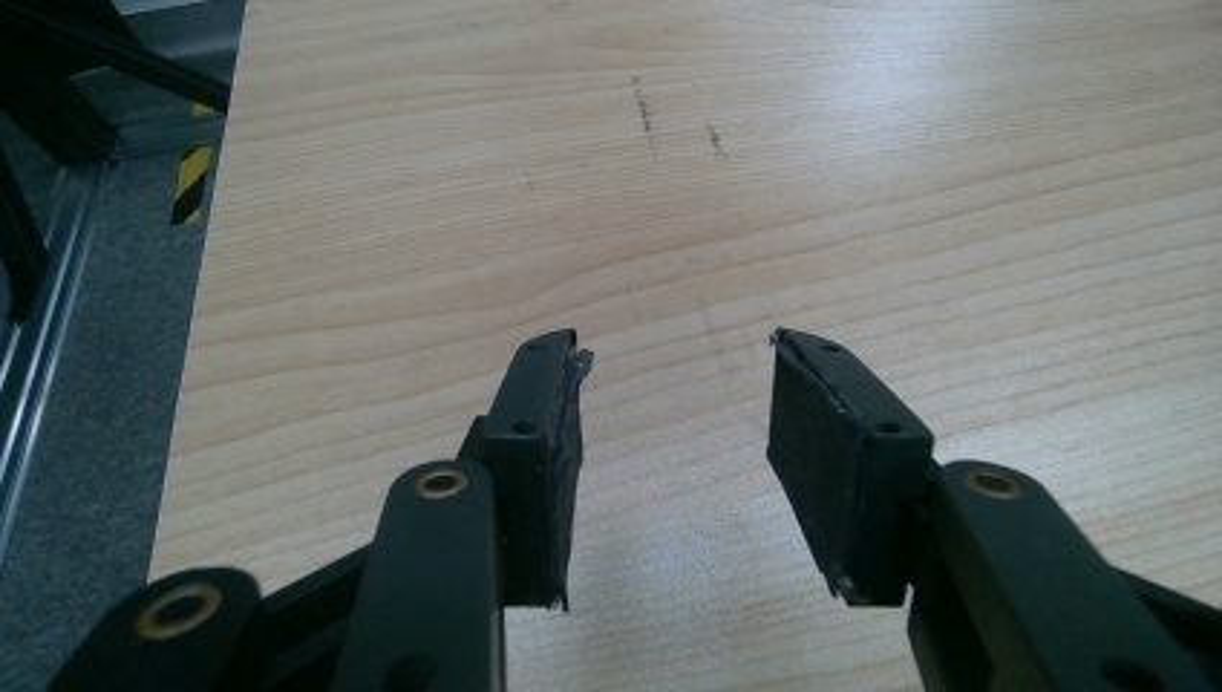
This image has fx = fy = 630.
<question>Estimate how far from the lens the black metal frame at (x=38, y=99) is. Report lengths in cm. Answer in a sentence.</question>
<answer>The depth is 100.2 cm.</answer>
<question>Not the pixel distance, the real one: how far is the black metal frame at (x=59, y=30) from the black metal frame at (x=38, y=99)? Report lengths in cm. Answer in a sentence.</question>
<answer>That's roughly 13.4 cm.</answer>
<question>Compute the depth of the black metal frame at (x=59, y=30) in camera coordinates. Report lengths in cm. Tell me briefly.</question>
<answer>Maybe 94.0 cm.</answer>
